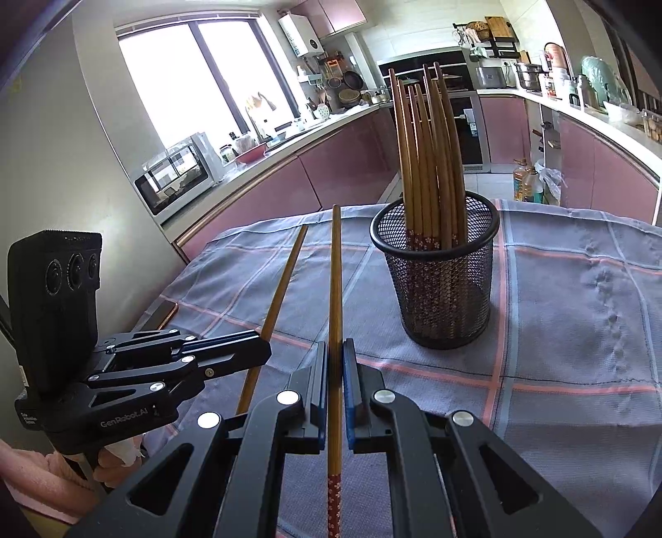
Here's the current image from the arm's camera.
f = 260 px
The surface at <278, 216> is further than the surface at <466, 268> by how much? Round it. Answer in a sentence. Behind the surface at <466, 268>, at a greater camera distance, sits the surface at <278, 216>, by 90 cm.
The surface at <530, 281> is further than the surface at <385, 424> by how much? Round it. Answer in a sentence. Behind the surface at <385, 424>, at a greater camera distance, sits the surface at <530, 281>, by 11 cm.
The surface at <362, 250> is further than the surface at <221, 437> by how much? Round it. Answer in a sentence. Behind the surface at <221, 437>, at a greater camera distance, sits the surface at <362, 250>, by 27 cm.
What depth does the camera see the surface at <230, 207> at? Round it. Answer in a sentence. The surface at <230, 207> has a depth from the camera of 83 cm.
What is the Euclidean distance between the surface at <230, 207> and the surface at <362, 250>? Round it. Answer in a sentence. The distance of the surface at <230, 207> from the surface at <362, 250> is about 68 cm.
